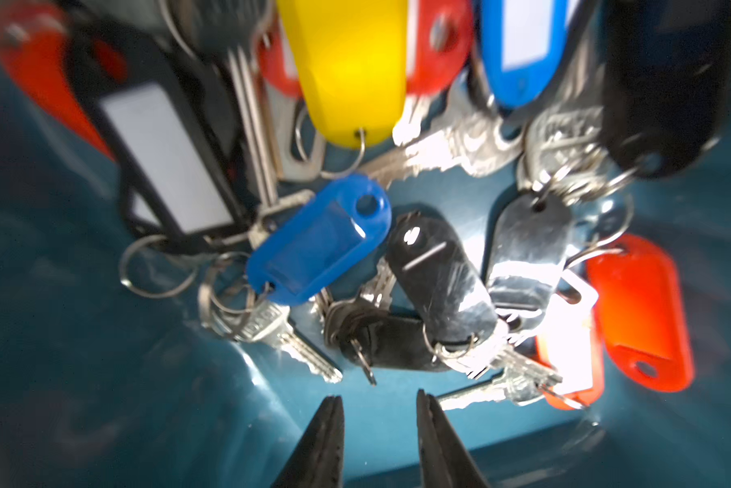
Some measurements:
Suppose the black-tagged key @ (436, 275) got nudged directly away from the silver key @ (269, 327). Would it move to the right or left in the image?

right

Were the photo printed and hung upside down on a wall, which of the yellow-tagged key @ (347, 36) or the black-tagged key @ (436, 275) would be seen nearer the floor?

the yellow-tagged key

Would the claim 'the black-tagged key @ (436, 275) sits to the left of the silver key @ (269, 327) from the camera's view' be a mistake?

yes

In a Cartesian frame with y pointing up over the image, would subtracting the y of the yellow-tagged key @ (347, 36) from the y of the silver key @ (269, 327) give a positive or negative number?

negative

